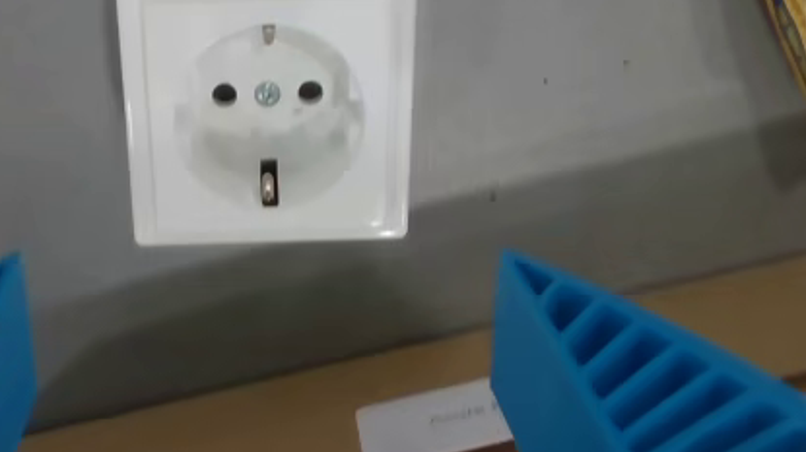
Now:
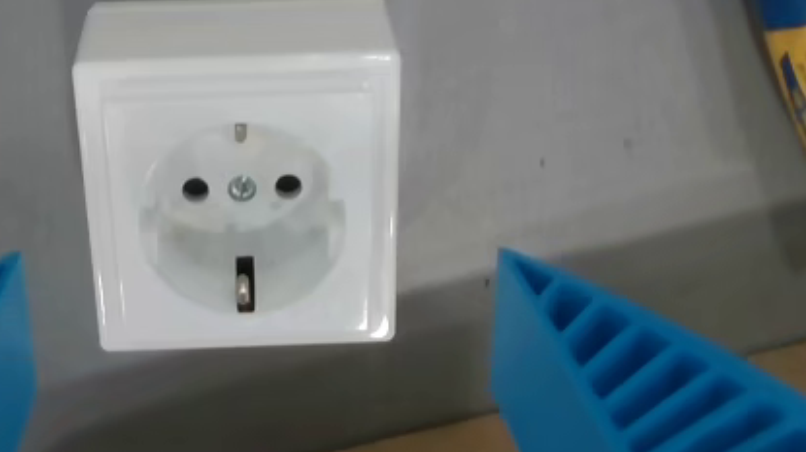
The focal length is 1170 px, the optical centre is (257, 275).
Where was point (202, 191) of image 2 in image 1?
[231, 96]
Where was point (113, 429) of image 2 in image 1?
[140, 337]
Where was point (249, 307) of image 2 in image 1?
[273, 202]
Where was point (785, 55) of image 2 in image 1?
out of view
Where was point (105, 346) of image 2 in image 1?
[140, 241]
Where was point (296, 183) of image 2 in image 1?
[317, 89]
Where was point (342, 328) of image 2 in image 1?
[359, 225]
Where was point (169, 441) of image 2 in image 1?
[193, 348]
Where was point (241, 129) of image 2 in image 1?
[270, 30]
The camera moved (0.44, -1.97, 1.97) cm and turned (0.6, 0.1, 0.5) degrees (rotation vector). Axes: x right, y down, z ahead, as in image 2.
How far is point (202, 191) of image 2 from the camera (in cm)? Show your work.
Match in image 1: (231, 96)
Lens distortion: small
Corrected for the turn = (231, 96) rotated by (-0.6, -0.1, -0.5) degrees = (227, 109)
Parallax in y = 109 - 191 = -82 px
Pixels from centre = 109 - 275 = -166 px
Depth = (focal length * move down - pixels from centre * move ahead) / parallax = (1170 * (-1.97) - (-166) * 1.97) / (-82) = (-2304.9 - (-327.02)) / (-82) = -1977.88 / (-82) = 24.1 cm
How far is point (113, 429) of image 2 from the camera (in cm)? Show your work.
Match in image 1: (140, 337)
Lens distortion: small
Corrected for the turn = (140, 337) rotated by (-0.6, -0.1, -0.5) degrees = (138, 350)
Parallax in y = 350 - 429 = -79 px
Pixels from centre = 350 - 275 = 75 px
Depth = (focal length * move down - pixels from centre * move ahead) / parallax = (1170 * (-1.97) - 75 * 1.97) / (-79) = (-2304.9 - 147.75) / (-79) = -2452.65 / (-79) = 31.0 cm
